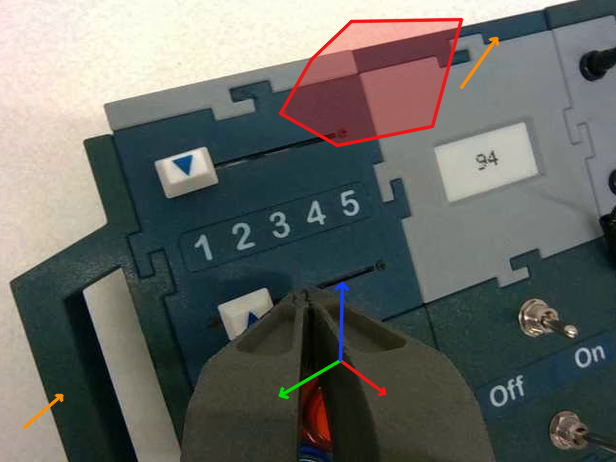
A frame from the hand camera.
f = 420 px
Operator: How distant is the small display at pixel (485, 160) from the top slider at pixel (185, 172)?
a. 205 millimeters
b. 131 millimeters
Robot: b
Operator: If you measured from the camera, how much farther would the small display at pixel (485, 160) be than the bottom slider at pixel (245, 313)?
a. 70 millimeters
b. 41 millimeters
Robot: b
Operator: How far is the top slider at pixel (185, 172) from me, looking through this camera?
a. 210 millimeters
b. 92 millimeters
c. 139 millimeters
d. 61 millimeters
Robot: c
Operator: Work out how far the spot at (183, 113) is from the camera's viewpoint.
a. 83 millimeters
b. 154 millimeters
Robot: b
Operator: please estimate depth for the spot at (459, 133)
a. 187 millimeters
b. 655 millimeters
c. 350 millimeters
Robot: a
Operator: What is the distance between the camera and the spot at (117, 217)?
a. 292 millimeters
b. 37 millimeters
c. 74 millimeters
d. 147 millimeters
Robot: d
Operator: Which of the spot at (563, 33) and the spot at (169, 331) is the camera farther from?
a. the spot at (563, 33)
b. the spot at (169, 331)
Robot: a
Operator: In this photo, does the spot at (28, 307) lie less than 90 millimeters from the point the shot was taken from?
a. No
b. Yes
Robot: a
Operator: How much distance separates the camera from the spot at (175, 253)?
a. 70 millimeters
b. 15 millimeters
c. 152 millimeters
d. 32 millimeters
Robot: c
